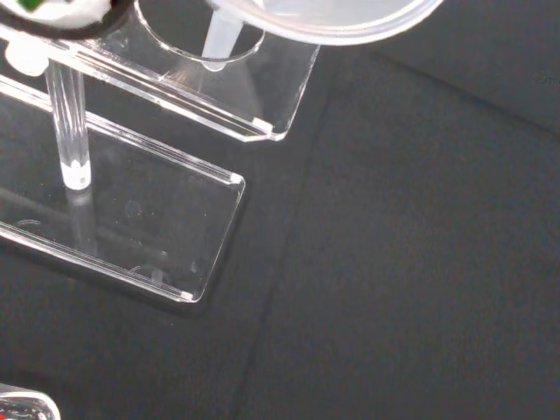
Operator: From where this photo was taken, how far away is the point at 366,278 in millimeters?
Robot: About 381 millimeters from the camera.
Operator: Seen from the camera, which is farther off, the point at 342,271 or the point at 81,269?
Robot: The point at 342,271 is the farther one.
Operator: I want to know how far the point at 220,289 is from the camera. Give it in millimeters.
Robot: Maybe 347 millimeters.
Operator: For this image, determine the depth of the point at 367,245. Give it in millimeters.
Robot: Looks like 393 millimeters.
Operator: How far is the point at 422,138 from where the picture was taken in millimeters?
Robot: 450 millimeters.
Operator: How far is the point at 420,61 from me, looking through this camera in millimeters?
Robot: I'd estimate 486 millimeters.
